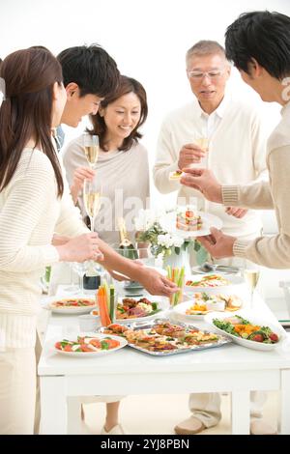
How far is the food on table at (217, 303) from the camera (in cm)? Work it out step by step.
Opposite edges: (189, 305), (241, 305)
Actual span ≈ 17.7 cm
Apparent span = 241 - 189 = 52 px
Focal length ≈ 690 px
Distance from the camera = focal length · actual span / apparent span = 690 · 17.7 / 52 = 234.9 cm
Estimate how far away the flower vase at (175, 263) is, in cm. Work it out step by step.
Opposite edges: (163, 263), (189, 263)
Actual span ≈ 10.6 cm
Apparent span = 189 - 163 = 26 px
Distance from the camera = focal length · actual span / apparent span = 690 · 10.6 / 26 = 281.3 cm
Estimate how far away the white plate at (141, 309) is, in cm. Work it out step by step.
Opposite edges: (115, 310), (168, 308)
Actual span ≈ 18.0 cm
Apparent span = √((168 - 115)² + (310 - 308)²) = 53 px
Distance from the camera = focal length · actual span / apparent span = 690 · 18.0 / 53 = 234.3 cm
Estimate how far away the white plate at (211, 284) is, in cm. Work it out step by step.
Opposite edges: (184, 286), (244, 282)
Actual span ≈ 23.1 cm
Apparent span = √((244 - 184)² + (286 - 282)²) = 60 px
Distance from the camera = focal length · actual span / apparent span = 690 · 23.1 / 60 = 265.7 cm
